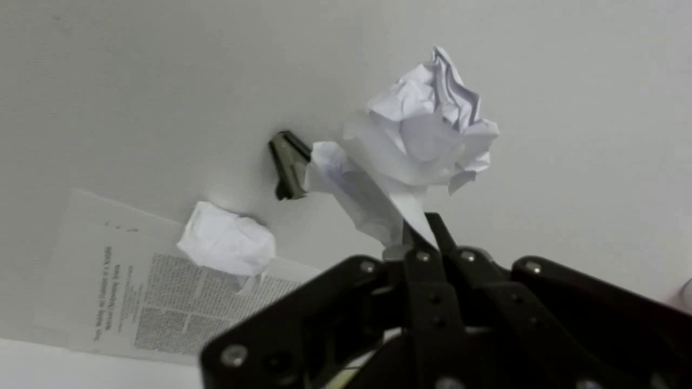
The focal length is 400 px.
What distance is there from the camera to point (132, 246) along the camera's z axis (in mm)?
374

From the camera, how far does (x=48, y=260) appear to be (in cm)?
37.6

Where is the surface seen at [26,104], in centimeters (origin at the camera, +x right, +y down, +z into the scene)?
(-23.3, -6.7, 28.8)

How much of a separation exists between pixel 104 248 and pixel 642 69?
19.22 inches

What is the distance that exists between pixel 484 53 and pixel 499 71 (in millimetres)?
20

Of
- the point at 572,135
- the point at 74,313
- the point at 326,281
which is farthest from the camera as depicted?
the point at 74,313

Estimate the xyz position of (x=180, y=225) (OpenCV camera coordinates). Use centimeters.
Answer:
(-15.4, 2.7, 36.4)

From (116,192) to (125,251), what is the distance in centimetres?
6.8

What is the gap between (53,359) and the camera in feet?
1.486

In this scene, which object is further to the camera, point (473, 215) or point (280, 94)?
point (473, 215)

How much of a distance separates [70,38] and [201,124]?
9.8 cm

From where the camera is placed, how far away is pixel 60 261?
1.241 ft

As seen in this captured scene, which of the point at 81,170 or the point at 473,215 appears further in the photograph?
the point at 473,215

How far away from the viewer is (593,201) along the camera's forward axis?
1.260 ft

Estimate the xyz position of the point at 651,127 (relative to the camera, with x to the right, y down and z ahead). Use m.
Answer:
(0.262, -0.059, 0.343)

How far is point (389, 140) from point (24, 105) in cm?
29.1

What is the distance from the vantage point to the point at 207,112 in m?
0.305

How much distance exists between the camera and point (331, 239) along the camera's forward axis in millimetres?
389

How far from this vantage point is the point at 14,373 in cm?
43.8

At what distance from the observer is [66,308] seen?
417 mm

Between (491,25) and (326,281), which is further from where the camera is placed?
(491,25)

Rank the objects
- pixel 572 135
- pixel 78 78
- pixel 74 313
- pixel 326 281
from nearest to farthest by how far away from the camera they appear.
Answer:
1. pixel 326 281
2. pixel 78 78
3. pixel 572 135
4. pixel 74 313

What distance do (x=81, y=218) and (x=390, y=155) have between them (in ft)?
1.069
